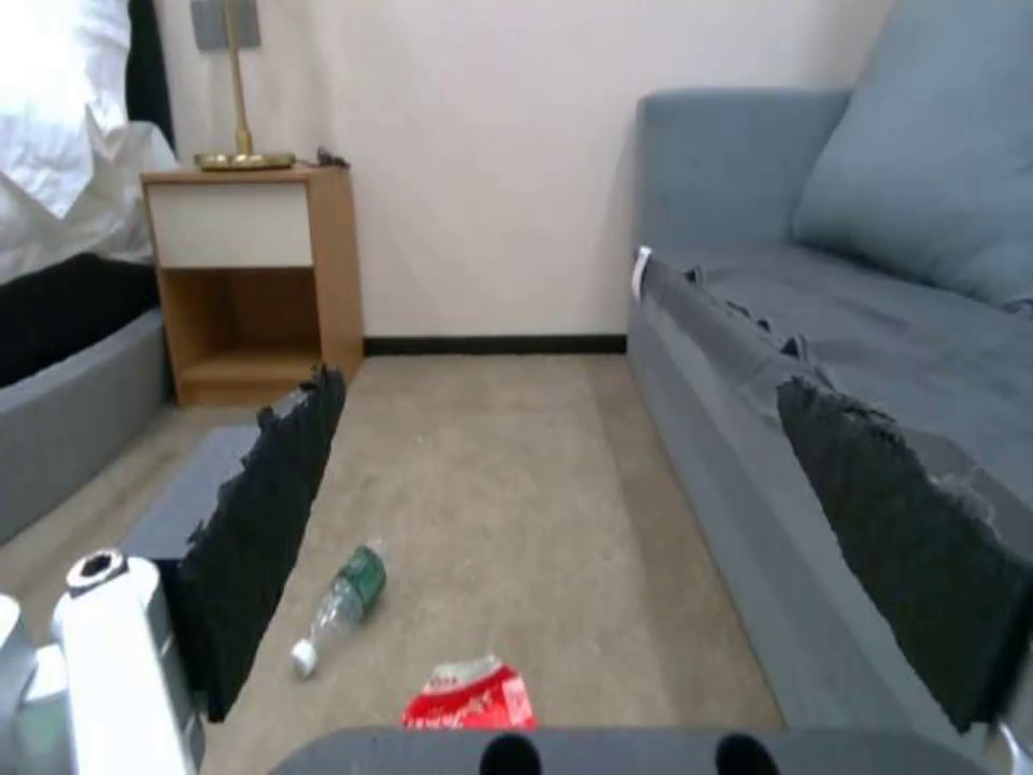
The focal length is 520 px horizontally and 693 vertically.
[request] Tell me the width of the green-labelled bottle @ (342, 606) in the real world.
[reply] I'd estimate 59 mm.
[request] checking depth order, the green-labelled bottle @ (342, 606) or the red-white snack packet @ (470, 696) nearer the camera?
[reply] The red-white snack packet is closer to the camera.
